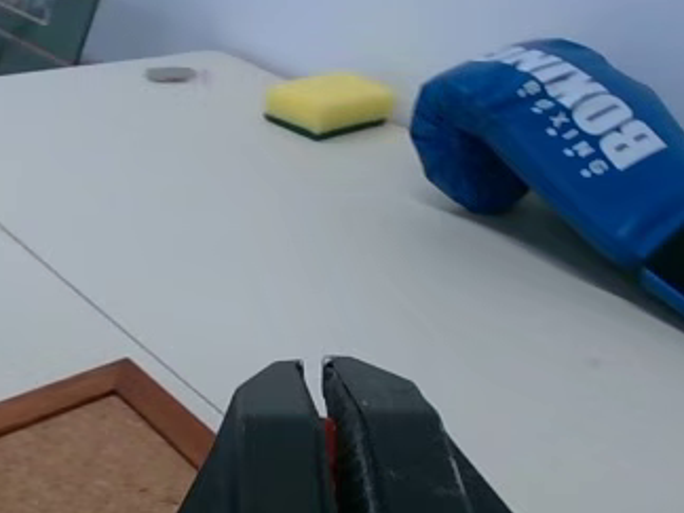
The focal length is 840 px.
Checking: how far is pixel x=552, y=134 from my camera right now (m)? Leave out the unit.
0.540

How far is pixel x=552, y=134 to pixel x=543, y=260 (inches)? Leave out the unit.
3.2

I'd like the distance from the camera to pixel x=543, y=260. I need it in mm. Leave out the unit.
557

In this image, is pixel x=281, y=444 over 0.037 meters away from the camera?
yes

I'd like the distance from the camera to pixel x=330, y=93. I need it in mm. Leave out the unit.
745

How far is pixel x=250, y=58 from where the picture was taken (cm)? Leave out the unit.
93.0

